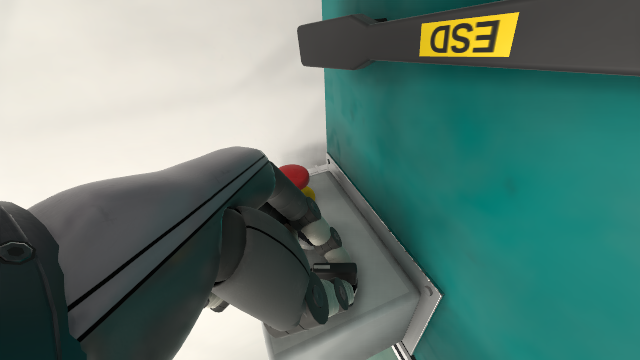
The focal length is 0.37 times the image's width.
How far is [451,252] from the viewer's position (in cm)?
13.4

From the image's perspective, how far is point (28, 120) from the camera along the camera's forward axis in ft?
3.213

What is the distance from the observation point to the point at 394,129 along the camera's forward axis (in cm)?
15.1

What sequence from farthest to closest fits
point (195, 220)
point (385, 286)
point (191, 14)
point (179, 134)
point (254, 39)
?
point (179, 134)
point (254, 39)
point (191, 14)
point (385, 286)
point (195, 220)

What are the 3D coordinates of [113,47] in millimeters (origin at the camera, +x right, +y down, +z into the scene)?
(-771, -495, 952)

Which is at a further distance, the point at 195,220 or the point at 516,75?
the point at 516,75

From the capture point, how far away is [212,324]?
7.354 feet

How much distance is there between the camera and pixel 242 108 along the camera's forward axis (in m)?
1.262

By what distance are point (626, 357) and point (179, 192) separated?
0.441 ft

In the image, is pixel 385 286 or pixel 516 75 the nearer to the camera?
pixel 516 75

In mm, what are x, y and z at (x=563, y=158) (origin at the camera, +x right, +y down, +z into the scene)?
(72, -6, 76)

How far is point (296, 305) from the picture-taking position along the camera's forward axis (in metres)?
0.089

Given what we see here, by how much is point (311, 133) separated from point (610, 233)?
4.796ft

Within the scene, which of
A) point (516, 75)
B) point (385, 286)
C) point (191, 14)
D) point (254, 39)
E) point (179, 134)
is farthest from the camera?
point (179, 134)

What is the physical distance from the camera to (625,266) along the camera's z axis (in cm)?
6.9

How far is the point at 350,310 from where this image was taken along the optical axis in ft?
0.517

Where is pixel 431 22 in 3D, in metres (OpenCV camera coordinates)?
(0.036, -0.051, 0.083)

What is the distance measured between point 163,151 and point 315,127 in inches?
31.17

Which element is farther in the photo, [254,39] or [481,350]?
[254,39]

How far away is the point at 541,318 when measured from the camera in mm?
96

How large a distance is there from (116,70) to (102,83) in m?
0.077

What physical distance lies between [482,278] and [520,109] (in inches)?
3.07

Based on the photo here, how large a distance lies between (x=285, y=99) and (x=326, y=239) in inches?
49.66
